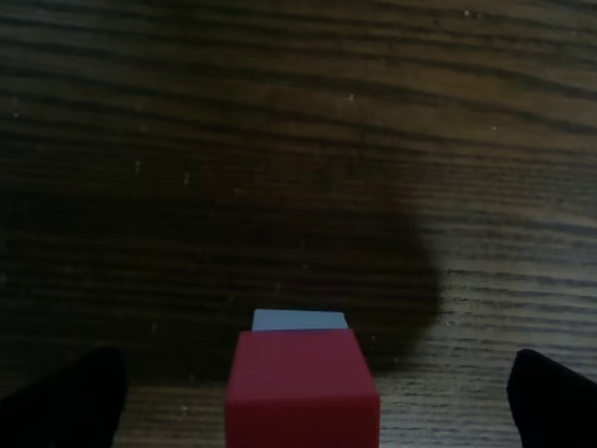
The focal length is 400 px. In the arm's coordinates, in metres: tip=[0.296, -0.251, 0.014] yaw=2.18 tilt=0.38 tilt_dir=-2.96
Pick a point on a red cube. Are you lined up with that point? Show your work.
Red cube: pixel (301, 388)
Where the gripper would land: (305, 337)
Offset right in the image ≈ -0.006 m
Offset up in the image ≈ 0.011 m (as if seen from straight overhead; perspective puts the point's pixel below the landing spot)
Image right, in the arm's axes = (cos(yaw), sin(yaw)) = (cos(2.18), sin(2.18)) = (-0.572, 0.820)
Image up, in the arm's axes = (-sin(yaw), cos(yaw)) = (-0.820, -0.572)
Move = offset right × image right + offset up × image up = -0.006 × (-0.572, 0.820) + 0.011 × (-0.820, -0.572) = (-0.006, -0.011) m
Target = tip + move = (0.296, -0.251) + (-0.006, -0.011) = (0.290, -0.262) m
Distance to move = √((-0.006)² + (-0.011)²) = 0.013 m
Lined up (within 0.02 m)? 0.013 < 0.02, so yes
